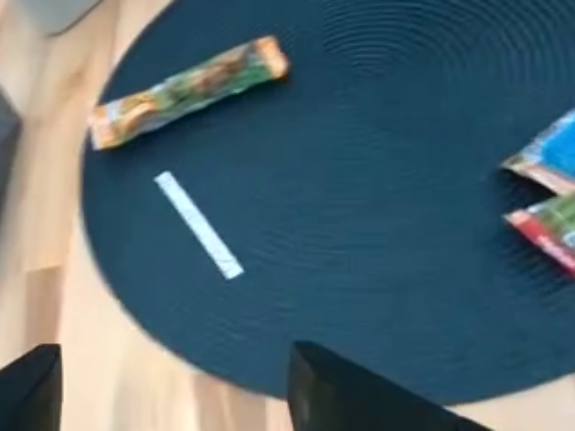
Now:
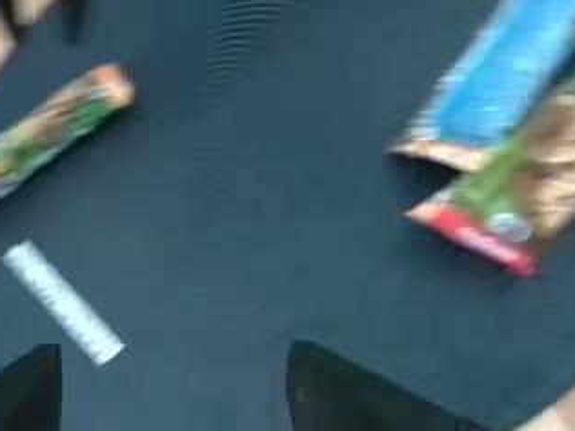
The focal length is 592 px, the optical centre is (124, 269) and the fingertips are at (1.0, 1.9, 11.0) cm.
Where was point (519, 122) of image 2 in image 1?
out of view
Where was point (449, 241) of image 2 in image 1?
[530, 243]
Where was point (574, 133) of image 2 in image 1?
out of view
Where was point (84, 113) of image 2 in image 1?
[242, 76]
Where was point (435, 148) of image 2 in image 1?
[538, 172]
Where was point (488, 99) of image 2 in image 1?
out of view
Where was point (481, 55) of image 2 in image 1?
out of view
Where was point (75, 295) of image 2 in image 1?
[208, 223]
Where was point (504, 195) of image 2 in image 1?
out of view
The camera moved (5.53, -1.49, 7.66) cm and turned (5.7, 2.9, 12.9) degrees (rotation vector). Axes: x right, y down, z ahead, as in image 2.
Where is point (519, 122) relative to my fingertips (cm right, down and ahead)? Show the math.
Same point in image 1: out of view, so can't triangulate
Estimated depth ~ 20.7 cm
Right of the camera ~ 14.0 cm
Down from the camera ~ -5.2 cm
From the fingertips = (right, down, depth) - fingertips = (14.0, -5.2, 20.7) - (1.0, 1.9, 11.0) = (13.0, -7.1, 9.7) cm
Between the fingers? no
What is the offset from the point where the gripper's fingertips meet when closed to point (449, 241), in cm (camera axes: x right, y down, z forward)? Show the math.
Same point in image 1: (530, 243)
Lens distortion: small, but there's too little parallax to triangulate reliably
Estimated depth ~ 21.7 cm
Right of the camera = (x - centre x) * depth / focal length = (449 - 124) * 21.7 / 592 = 11.9 cm
Down from the camera = (y - centre y) * depth / focal length = (241 - 269) * 21.7 / 592 = -1.0 cm
From the fingertips = (right, down, depth) - fingertips = (11.9, -1.0, 21.7) - (1.0, 1.9, 11.0) = (10.9, -2.9, 10.7) cm
Between the fingers? no
